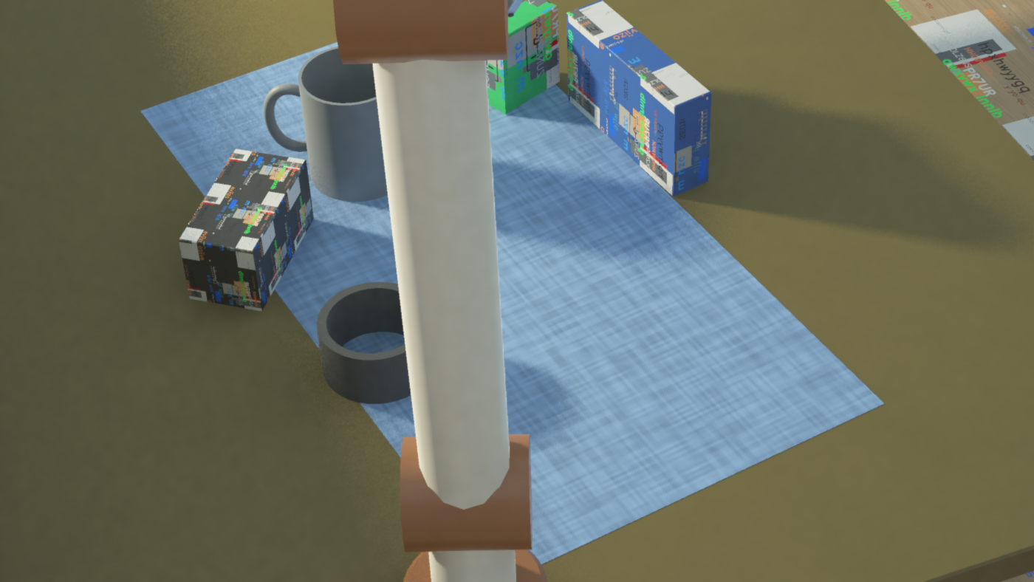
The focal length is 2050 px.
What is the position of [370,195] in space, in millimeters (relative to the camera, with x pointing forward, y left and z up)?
(1799, 129, 84)

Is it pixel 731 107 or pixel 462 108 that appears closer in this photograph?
pixel 462 108

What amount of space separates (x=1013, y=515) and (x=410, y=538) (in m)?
0.465

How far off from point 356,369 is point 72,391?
0.235m

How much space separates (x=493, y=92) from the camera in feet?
6.182

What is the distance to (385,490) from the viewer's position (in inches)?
60.82

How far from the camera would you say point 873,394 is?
1.602 meters

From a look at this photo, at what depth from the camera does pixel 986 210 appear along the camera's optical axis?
176.4cm

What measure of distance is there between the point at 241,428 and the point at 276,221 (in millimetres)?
192

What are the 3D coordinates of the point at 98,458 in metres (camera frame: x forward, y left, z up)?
(1.580, 0.323, -0.129)

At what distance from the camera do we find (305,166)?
1743 mm

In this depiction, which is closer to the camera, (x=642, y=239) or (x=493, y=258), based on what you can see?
(x=493, y=258)

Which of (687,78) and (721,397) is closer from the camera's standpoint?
(721,397)

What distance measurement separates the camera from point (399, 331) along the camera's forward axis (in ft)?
5.481

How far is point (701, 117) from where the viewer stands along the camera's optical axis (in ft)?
5.745

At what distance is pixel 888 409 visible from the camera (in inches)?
62.60
